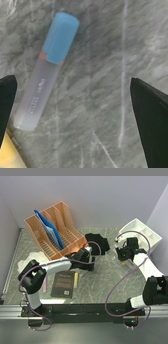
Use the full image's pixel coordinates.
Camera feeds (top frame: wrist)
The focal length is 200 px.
Prompt: The blue-capped marker located at column 46, row 82: left or right of the hand?
Response: Left

Prompt: Tell me the sideways distance I'd have to cover to line up with the yellow marker located at column 12, row 161.
Response: Left by 6.0 cm

Prompt: fingertips to the blue-capped marker located at column 46, row 82, forward component along the tool axis only?
Response: 1.9 cm

